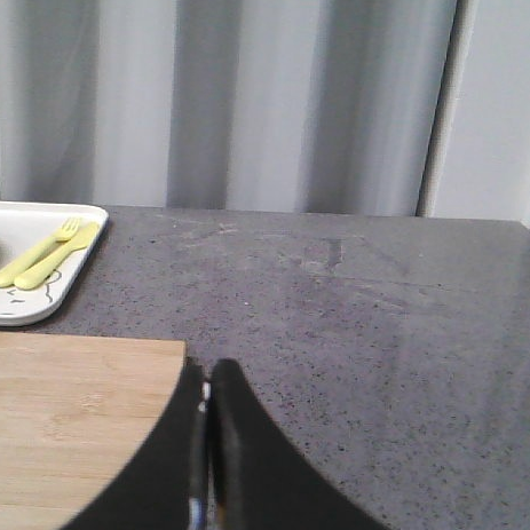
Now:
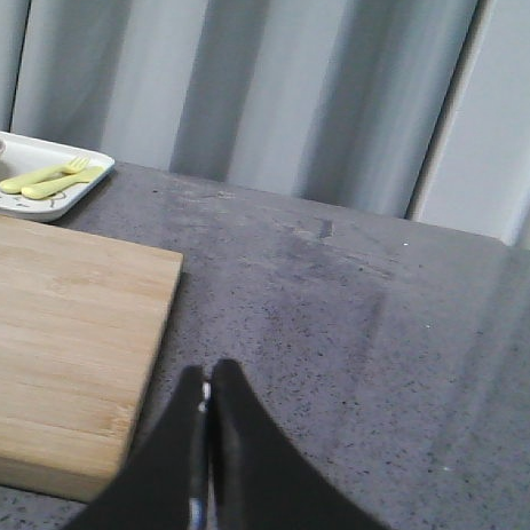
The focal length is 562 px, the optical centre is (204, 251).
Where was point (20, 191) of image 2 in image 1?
[13, 283]
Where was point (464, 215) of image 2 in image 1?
[479, 204]
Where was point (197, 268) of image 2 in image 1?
[203, 347]
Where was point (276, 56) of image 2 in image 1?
[256, 72]
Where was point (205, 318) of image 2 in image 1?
hidden
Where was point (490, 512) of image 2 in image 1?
out of view
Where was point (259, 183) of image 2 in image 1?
[260, 202]
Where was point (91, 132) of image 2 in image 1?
[80, 177]
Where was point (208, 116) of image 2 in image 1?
[196, 143]
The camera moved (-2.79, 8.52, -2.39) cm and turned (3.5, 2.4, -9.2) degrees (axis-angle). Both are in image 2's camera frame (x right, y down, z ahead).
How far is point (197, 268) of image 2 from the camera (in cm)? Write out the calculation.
Same point in image 1: (203, 347)
Lens distortion: small
Corrected for the turn = (203, 347) rotated by (-3.5, -2.4, 9.2) degrees = (161, 379)
Shift in y = 379 - 268 = 111 px
Pixels from centre = 379 - 251 = 128 px
Depth = (focal length · move down - pixels from centre · move ahead) / shift = (562 · 8.52 - 128 · (-2.39)) / 111 = (4788.24 - (-305.92)) / 111 = 5094.16 / 111 = 45.9 cm
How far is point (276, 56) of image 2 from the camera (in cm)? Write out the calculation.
Same point in image 1: (256, 72)
Lens distortion: small
Corrected for the turn = (256, 72) rotated by (-3.5, -2.4, 9.2) degrees = (256, 118)
Shift in y = 118 - 56 = 62 px
Pixels from centre = 118 - 251 = -133 px
Depth = (focal length · move down - pixels from centre · move ahead) / shift = (562 · 8.52 - (-133) · (-2.39)) / 62 = (4788.24 - 317.87) / 62 = 4470.37 / 62 = 72.1 cm
